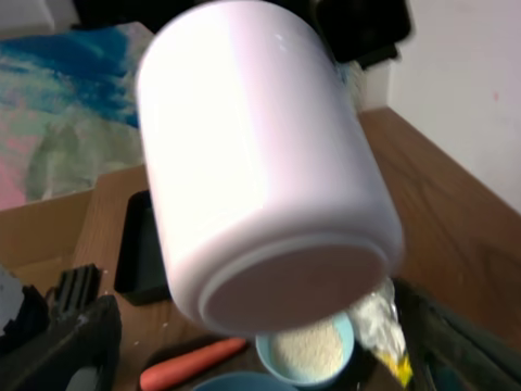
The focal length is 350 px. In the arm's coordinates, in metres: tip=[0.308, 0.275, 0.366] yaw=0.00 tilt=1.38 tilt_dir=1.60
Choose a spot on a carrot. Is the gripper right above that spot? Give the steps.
Carrot: at (179, 368)
Where the gripper would land: (258, 323)
Offset right in the picture ≈ -0.160 m
Offset up in the picture ≈ 0.175 m (measured parallel to the ground, though from here the point appears below the landing spot)
Picture right, in the arm's axes = (cos(yaw), sin(yaw)) = (cos(0.00), sin(0.00)) = (1.000, 0.000)
Picture up, in the arm's axes = (-sin(yaw), cos(yaw)) = (0.000, 1.000)
Move = offset right · picture right + offset up · picture up = -0.160 · (1.000, 0.000) + 0.175 · (0.000, 1.000) = (-0.160, 0.175) m
Target = tip + move = (0.308, 0.275) + (-0.160, 0.175) = (0.148, 0.450) m
Distance to move = √((-0.160)² + 0.175²) = 0.237 m
Lined up (within 0.02 m)? 0.237 ≥ 0.02, so no
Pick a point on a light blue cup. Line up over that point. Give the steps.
Light blue cup: at (345, 341)
Where the gripper would land: (258, 323)
Offset right in the picture ≈ 0.052 m
Offset up in the picture ≈ 0.186 m (measured parallel to the ground, though from here the point appears below the landing spot)
Picture right, in the arm's axes = (cos(yaw), sin(yaw)) = (cos(0.00), sin(0.00)) = (1.000, 0.000)
Picture up, in the arm's axes = (-sin(yaw), cos(yaw)) = (0.000, 1.000)
Move = offset right · picture right + offset up · picture up = 0.052 · (1.000, 0.000) + 0.186 · (0.000, 1.000) = (0.052, 0.186) m
Target = tip + move = (0.308, 0.275) + (0.052, 0.186) = (0.360, 0.461) m
Distance to move = √(0.052² + 0.186²) = 0.193 m
Lined up to begin with (within 0.02 m)? 0.193 ≥ 0.02, so no
